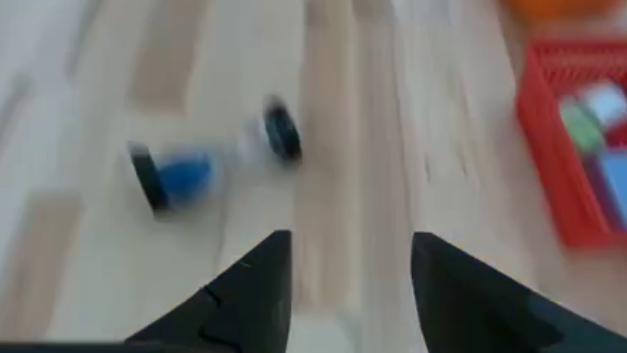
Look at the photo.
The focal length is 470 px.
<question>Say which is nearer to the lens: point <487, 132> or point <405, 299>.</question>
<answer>I'd say point <405, 299>.</answer>
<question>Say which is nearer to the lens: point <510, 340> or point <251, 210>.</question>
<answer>I'd say point <510, 340>.</answer>
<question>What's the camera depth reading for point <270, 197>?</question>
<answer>The camera is 31.4 centimeters from point <270, 197>.</answer>
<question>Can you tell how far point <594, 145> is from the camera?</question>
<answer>It's about 31.3 centimeters away.</answer>
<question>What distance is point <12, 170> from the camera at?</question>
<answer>About 31.5 centimeters from the camera.</answer>
